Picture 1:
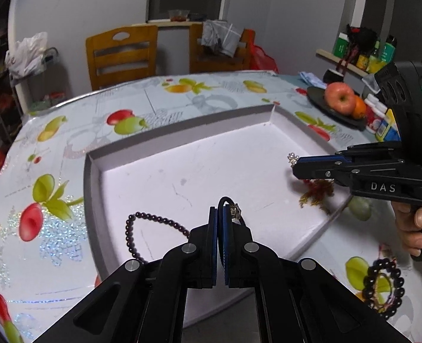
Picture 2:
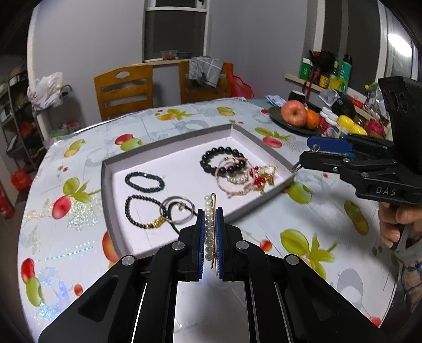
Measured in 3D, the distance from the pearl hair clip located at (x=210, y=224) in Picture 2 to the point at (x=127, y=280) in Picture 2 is 7.8 cm.
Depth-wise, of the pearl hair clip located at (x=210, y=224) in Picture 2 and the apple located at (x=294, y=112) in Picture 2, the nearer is the pearl hair clip.
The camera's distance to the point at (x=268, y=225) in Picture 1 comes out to 17.2 cm.
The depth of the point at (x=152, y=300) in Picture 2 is 4.1 cm.
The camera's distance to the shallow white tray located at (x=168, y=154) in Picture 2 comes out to 31.7 cm.
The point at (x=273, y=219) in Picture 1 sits 17.8 cm from the camera.
